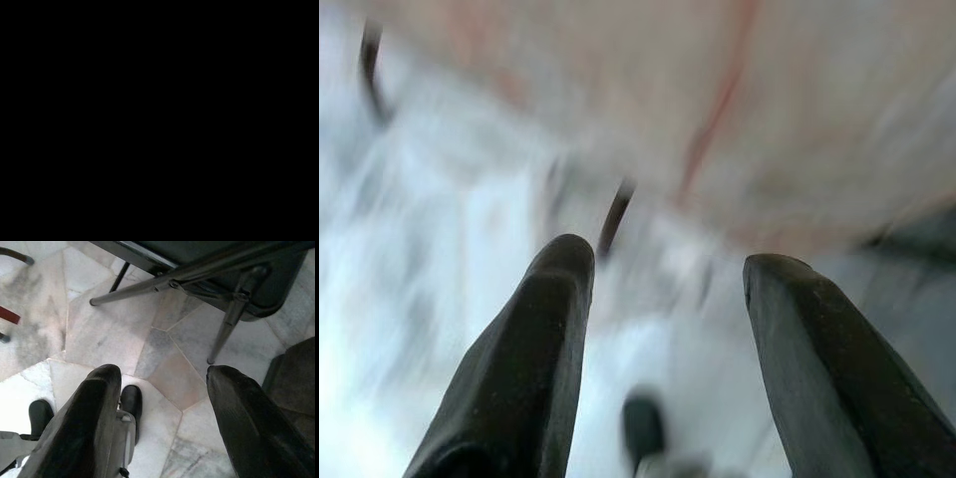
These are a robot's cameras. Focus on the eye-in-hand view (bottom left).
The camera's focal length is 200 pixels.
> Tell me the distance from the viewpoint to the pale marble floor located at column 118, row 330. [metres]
roughly 0.659 m
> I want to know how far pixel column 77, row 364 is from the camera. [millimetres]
roughly 649 mm
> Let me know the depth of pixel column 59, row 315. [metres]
roughly 0.658 m
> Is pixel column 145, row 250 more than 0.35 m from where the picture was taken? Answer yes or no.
no
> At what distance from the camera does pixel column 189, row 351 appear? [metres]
roughly 0.658 m
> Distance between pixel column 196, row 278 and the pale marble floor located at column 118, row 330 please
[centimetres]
roughly 46.4 cm
